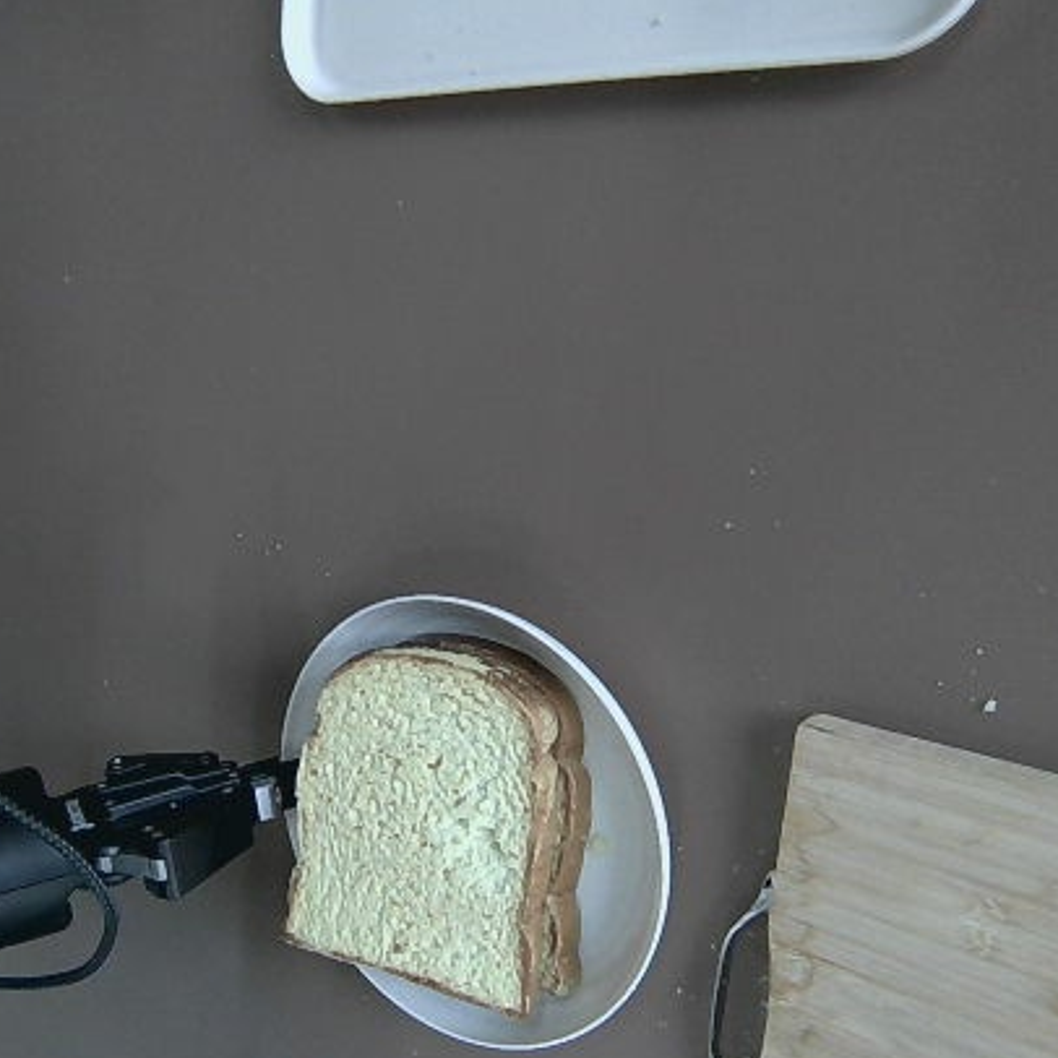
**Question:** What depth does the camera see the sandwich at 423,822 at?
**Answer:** Depth: 0.501 meters.

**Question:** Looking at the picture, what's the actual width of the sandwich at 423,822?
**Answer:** Just about 0.126 meters.

